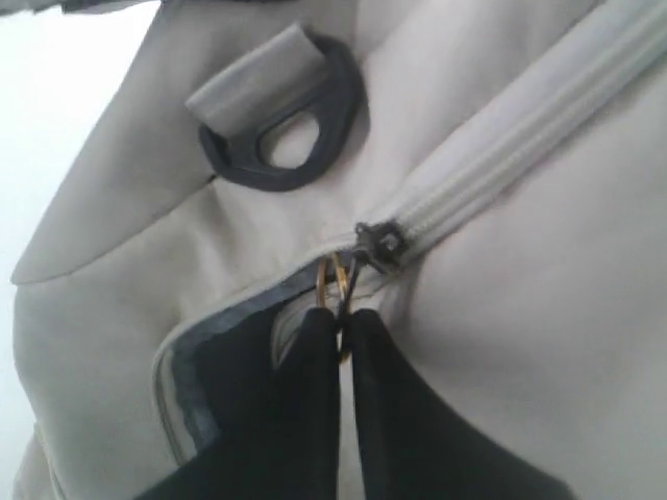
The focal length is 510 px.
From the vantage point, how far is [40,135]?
408 mm

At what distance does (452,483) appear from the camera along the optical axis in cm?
6.2

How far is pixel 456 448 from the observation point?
0.070 meters

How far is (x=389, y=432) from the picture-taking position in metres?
0.075

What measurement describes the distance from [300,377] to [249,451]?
0.022m

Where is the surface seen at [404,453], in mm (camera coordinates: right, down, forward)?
(10, 30, 69)

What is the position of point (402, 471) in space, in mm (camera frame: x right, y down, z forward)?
(9, 31, 65)

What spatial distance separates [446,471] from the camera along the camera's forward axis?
0.212ft

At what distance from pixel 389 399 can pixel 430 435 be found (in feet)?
0.037

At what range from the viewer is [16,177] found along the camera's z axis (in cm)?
41.7

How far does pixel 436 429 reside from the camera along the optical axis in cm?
7.5

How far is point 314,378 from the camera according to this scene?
90 mm

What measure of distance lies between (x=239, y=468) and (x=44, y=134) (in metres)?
0.416

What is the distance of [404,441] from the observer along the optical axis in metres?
0.072

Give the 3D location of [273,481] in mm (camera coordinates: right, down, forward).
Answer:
(-7, 30, 61)
